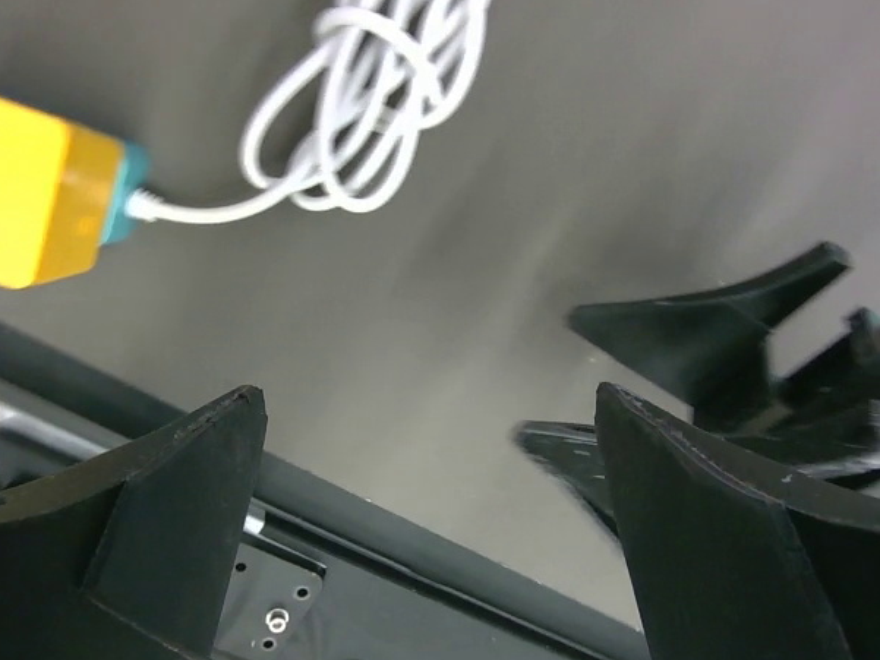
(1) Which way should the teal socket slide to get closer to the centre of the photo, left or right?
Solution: right
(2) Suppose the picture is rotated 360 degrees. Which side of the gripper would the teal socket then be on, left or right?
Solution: left
